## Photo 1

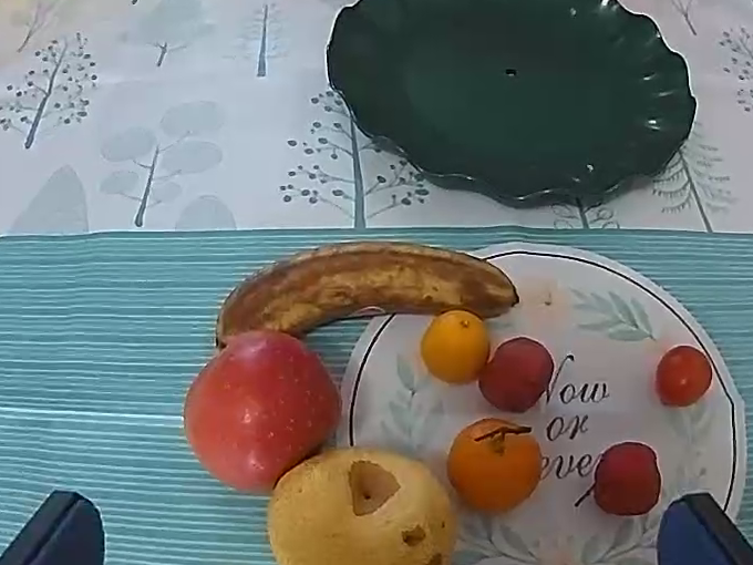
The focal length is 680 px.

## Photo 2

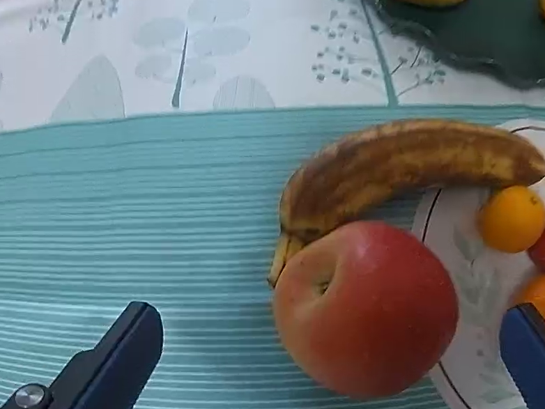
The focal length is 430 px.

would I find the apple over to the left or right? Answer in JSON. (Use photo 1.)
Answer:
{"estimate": "left"}
